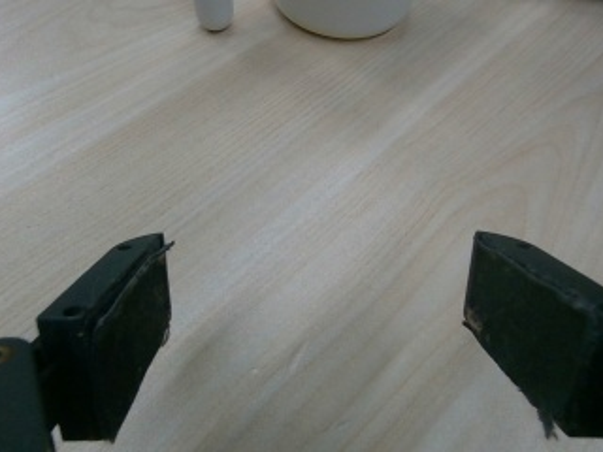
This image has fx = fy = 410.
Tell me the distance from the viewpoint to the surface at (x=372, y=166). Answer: 16.0 cm.
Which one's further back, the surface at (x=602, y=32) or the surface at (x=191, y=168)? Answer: The surface at (x=602, y=32).
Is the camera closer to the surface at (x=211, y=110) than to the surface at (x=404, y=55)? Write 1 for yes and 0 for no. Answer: 1
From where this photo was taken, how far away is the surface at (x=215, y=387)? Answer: 11.5 cm.
